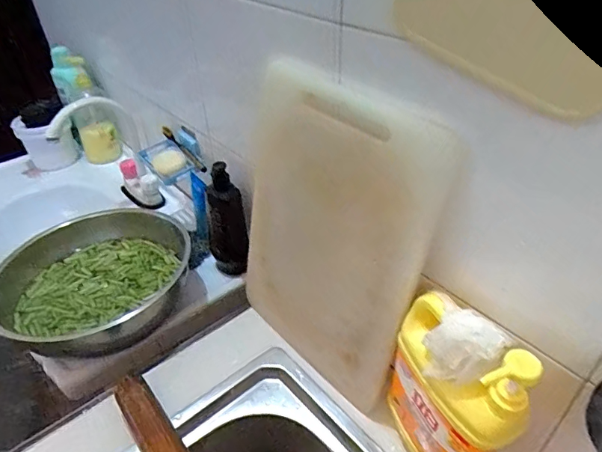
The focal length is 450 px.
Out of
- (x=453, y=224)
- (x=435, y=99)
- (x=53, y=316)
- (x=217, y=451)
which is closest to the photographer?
(x=435, y=99)

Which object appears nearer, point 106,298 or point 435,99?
point 435,99

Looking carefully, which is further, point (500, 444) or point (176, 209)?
point (176, 209)

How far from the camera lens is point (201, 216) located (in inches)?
32.65

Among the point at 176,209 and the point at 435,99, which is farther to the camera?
the point at 176,209

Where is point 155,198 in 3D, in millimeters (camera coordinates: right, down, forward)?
(-333, -62, 1025)

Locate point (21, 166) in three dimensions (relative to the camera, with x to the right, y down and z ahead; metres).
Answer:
(-0.701, -0.149, 1.123)

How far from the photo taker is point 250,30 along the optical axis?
1014mm

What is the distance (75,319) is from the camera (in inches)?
28.67

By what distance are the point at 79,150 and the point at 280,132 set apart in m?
0.799

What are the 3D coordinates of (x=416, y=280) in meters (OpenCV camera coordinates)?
(0.122, 0.058, 0.477)

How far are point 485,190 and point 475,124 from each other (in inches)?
2.68

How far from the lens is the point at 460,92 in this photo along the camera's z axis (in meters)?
0.386

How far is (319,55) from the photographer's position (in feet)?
2.209

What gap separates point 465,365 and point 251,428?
349 millimetres

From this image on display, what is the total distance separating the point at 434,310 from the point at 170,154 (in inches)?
23.74

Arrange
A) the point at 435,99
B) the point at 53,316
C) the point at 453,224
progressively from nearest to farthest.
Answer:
the point at 435,99
the point at 453,224
the point at 53,316

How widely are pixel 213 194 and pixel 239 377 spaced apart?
1.018 feet

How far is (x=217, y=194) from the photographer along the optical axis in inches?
30.66

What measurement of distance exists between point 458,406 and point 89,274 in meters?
0.645

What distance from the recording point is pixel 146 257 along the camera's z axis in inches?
32.80

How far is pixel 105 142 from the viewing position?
112.5cm

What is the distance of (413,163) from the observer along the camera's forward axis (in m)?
0.431
